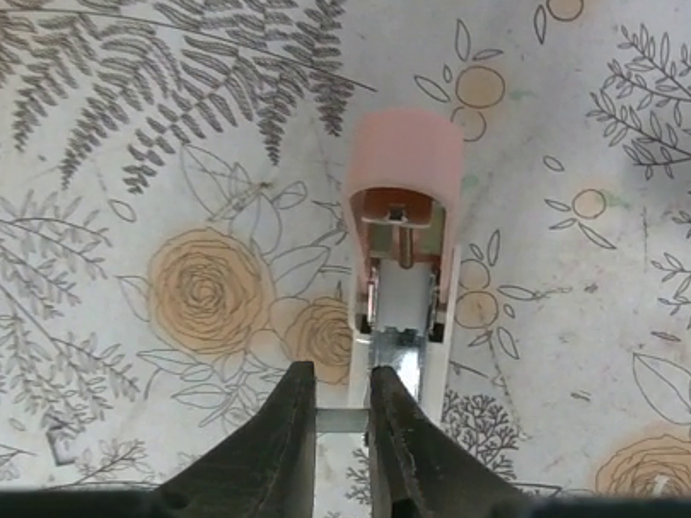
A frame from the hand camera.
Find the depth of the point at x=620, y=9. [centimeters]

It's about 17 centimeters away.

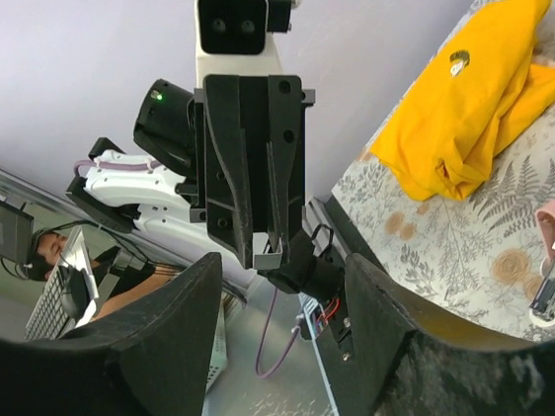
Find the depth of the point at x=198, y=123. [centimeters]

It's about 25 centimeters away.

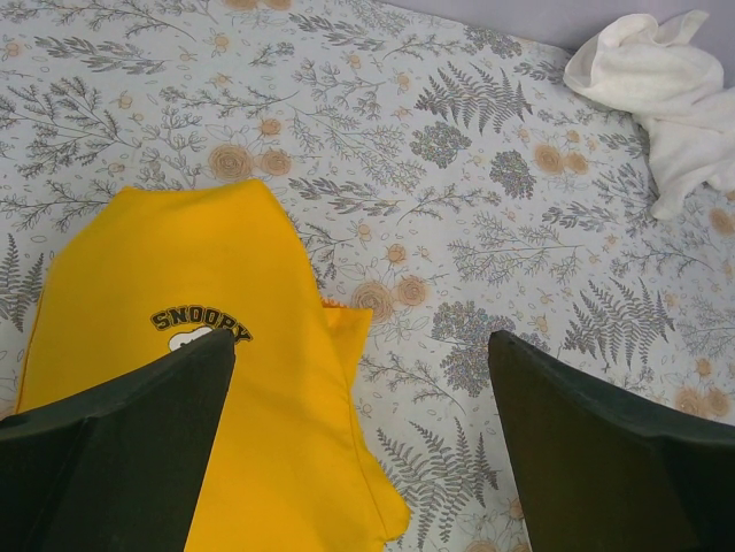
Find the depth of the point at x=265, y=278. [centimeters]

It's about 31 centimeters away.

